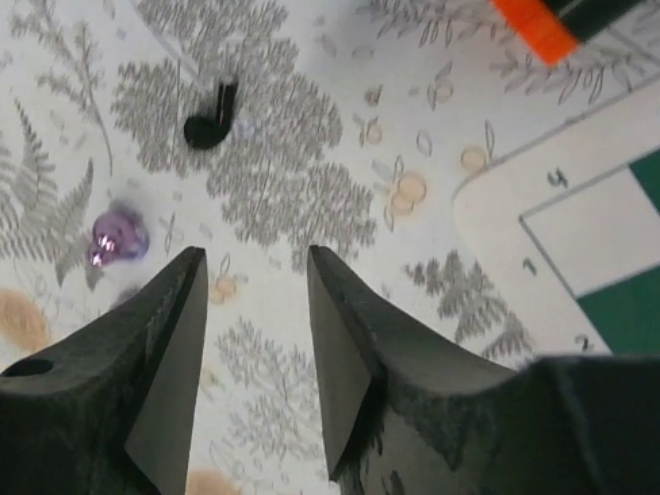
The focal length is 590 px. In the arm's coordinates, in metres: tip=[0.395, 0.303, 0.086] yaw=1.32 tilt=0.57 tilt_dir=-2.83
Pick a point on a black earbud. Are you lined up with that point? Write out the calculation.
Black earbud: pixel (204, 127)
Going straight down, the gripper lands at: (330, 154)
Offset right in the picture ≈ -0.050 m
Offset up in the picture ≈ 0.007 m
Picture right, in the arm's axes = (cos(yaw), sin(yaw)) = (cos(1.32), sin(1.32)) = (0.248, 0.969)
Picture up, in the arm's axes = (-sin(yaw), cos(yaw)) = (-0.969, 0.248)
Move = offset right · picture right + offset up · picture up = -0.050 · (0.248, 0.969) + 0.007 · (-0.969, 0.248) = (-0.019, -0.047) m
New position = tip + move = (0.395, 0.303) + (-0.019, -0.047) = (0.376, 0.256) m
Distance to move = √((-0.019)² + (-0.047)²) = 0.051 m
Lined up (within 0.02 m)? 0.051 ≥ 0.02, so no
